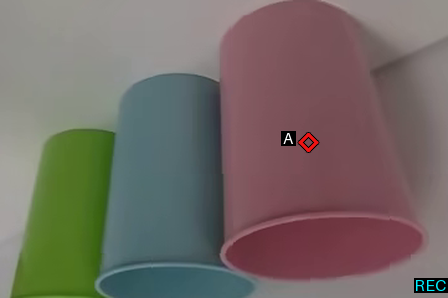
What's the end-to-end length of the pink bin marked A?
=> about 266mm
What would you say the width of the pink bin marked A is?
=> about 144mm
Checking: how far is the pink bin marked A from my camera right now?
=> about 380mm
